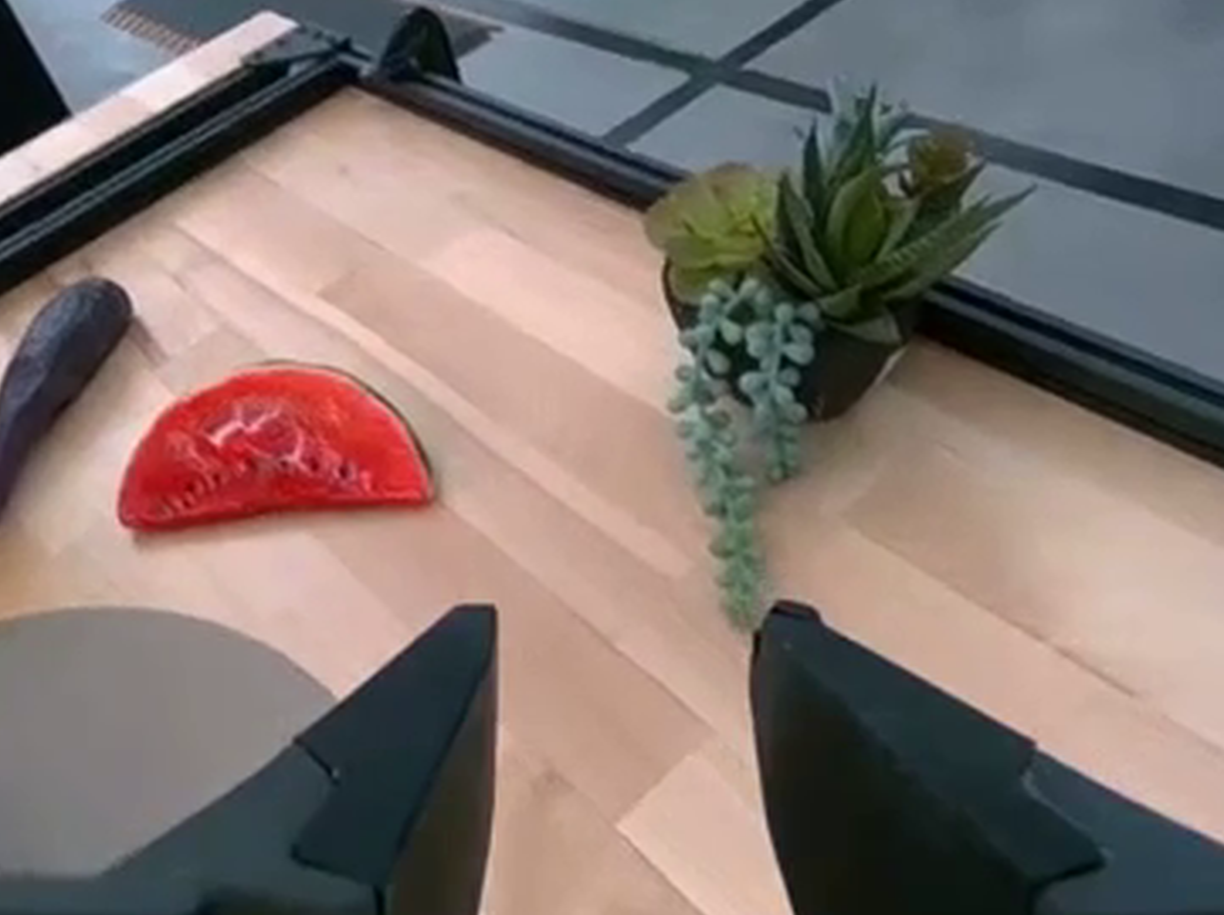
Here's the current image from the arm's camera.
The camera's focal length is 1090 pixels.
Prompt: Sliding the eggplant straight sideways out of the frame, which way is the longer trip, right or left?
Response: Right

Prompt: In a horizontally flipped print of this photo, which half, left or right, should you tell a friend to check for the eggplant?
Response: Right

